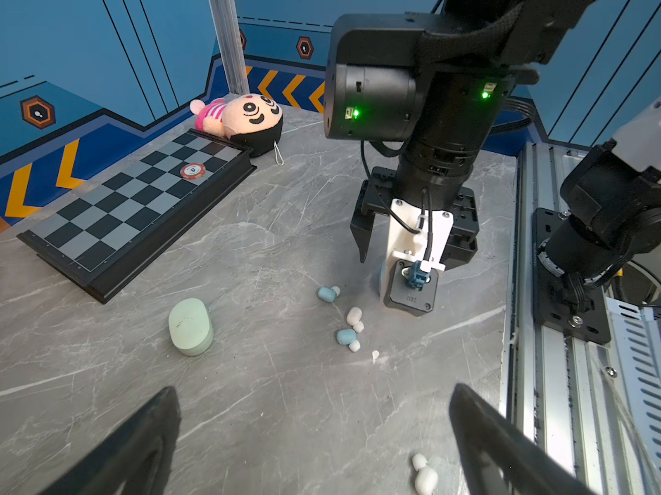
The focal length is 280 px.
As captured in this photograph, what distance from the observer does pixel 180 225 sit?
403 millimetres

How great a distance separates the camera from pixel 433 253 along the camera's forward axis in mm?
250

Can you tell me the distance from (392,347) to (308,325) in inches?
3.81

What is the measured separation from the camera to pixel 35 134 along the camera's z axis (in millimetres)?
427

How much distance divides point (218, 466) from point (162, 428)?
0.211 meters

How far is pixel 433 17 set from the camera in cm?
18.7

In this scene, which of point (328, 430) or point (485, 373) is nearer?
point (328, 430)

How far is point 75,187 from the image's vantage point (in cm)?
50.1

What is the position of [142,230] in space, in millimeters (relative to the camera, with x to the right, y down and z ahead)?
(-256, -21, 362)

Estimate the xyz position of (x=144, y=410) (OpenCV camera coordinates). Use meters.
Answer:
(-0.052, 0.043, 0.076)

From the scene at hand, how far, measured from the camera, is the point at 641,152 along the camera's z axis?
266 mm

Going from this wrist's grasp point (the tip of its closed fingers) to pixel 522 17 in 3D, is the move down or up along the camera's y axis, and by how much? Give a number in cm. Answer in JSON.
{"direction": "up", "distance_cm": 15.7}

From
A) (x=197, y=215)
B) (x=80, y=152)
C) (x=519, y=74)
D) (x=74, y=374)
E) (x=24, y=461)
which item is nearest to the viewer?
(x=519, y=74)

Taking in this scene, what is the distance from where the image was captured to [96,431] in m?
0.251

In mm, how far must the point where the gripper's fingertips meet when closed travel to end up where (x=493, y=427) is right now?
53

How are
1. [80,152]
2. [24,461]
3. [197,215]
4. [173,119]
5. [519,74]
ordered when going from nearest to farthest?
1. [519,74]
2. [24,461]
3. [197,215]
4. [80,152]
5. [173,119]

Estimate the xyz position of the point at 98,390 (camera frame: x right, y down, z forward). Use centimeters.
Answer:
(-23.7, 13.7, 27.2)

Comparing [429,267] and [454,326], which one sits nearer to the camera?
[429,267]

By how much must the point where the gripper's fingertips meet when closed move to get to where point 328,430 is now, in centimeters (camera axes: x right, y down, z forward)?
(0.3, 11.0, 16.6)

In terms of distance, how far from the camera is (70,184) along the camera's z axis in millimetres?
492

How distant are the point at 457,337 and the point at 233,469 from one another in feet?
0.839

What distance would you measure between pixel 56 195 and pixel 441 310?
2.190 feet

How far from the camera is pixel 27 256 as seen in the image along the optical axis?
0.375 metres

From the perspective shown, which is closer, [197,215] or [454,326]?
[454,326]

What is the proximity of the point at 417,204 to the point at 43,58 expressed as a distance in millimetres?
607

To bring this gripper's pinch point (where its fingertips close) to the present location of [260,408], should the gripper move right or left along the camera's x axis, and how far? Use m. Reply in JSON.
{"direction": "left", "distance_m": 0.063}

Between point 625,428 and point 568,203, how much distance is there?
20.7cm
